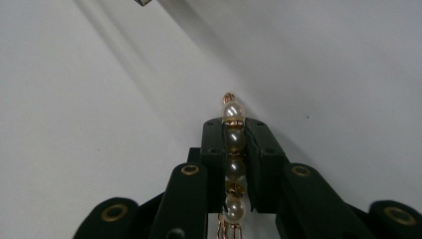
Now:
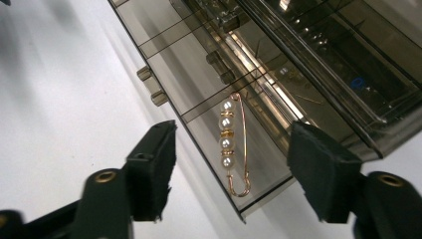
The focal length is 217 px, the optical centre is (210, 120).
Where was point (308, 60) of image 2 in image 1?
moved
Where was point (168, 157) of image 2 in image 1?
on the gripper
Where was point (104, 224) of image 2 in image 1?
on the gripper
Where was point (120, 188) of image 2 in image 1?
on the gripper
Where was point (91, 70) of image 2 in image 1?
out of view
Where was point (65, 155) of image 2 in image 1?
out of view
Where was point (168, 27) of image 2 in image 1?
out of view
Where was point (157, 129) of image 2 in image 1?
on the gripper
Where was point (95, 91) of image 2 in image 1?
out of view
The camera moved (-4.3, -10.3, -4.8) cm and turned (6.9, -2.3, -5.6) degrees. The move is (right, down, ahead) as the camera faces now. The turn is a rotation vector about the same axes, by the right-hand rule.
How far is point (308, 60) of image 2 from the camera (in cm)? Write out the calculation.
Match in image 1: it moved, so can't triangulate
Depth by eye ≈ 10.0 cm
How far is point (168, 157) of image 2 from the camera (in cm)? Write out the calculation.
Match in image 1: it moves with the camera, so can't triangulate
Depth by eye ≈ 8.9 cm
